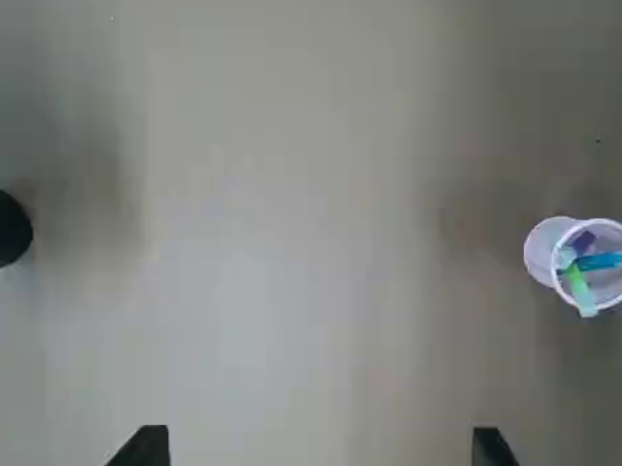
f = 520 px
What is the distance between the pink cup at x=585, y=264 and the surface at x=431, y=434, measured point to point? In millimeters, please. Leave out the unit. -> 277
How much distance separates the camera from the pink cup at x=585, y=264? In millimeters, please. Leave out the unit. -> 508
Calculate the distance from the surface at x=129, y=152 to the surface at x=167, y=458. In millimeters, please. Leave out the unit. -> 506
What's the depth to the surface at x=129, y=152? In millimeters, please. Leave out the unit. -> 600
What depth would a depth sensor at the camera report for the surface at x=150, y=229? In millimeters, please. Leave out the unit. -> 608
Looking at this photo, what's the depth of the surface at x=317, y=465? In millimeters, please. Leave out the unit. -> 627
Which is farther from the spot the photo was taken from, the surface at x=333, y=441 or the surface at x=167, y=458? -> surface at x=333, y=441
